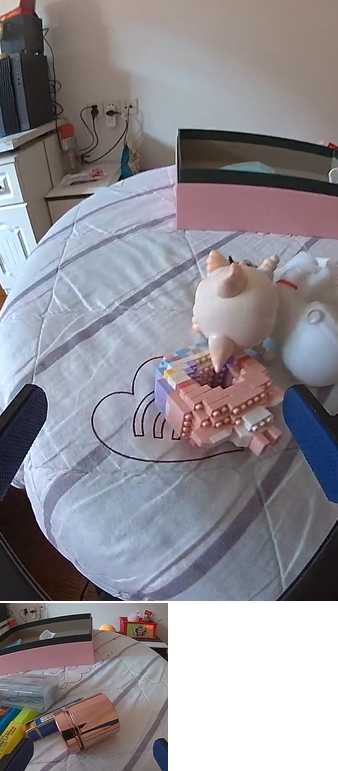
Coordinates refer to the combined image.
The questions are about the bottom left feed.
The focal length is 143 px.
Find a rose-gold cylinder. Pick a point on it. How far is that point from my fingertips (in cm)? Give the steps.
Where the fingertips would meet: at (93, 738), depth ≈ 12.9 cm
Rose-gold cylinder: at (90, 723), depth ≈ 12.2 cm
Forward = object depth - fingertip depth = 12.2 - 12.9 = -0.7 cm
Right of the fingertips ≈ -0.3 cm
Down from the fingertips ≈ -1.5 cm
Distance = sqrt(forward^2 + right^2 + down^2) = sqrt((-0.7)^2 + (-0.3)^2 + (-1.5)^2) = 1.7 cm
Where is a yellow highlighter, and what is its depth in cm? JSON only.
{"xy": [7, 739], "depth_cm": 13.8}
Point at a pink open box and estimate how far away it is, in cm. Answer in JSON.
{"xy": [35, 656], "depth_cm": 24.9}
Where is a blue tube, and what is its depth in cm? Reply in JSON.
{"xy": [49, 725], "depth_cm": 15.3}
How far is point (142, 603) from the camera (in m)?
1.137
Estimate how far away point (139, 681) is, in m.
0.212
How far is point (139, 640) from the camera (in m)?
1.155
